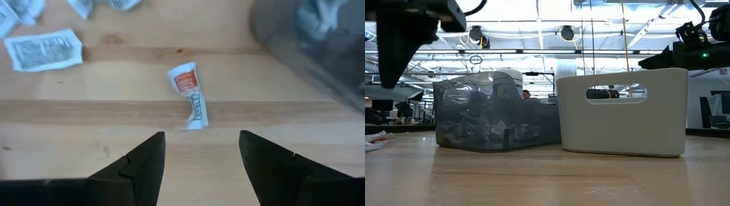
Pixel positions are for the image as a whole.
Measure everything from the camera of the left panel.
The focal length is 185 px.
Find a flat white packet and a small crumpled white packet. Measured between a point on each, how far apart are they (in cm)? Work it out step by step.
Flat white packet: pixel (44, 50), depth ≈ 15.3 cm
Small crumpled white packet: pixel (188, 94), depth ≈ 16.8 cm
Offset across the image ≈ 12.6 cm
Depth offset = 16.8 - 15.3 = 1.5 cm
Straight-line distance = √(offset across the image² + depth offset²) = √(12.6² + 1.5²) = 12.7 cm
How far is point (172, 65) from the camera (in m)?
0.159
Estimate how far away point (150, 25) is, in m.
0.147
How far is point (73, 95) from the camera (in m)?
0.168
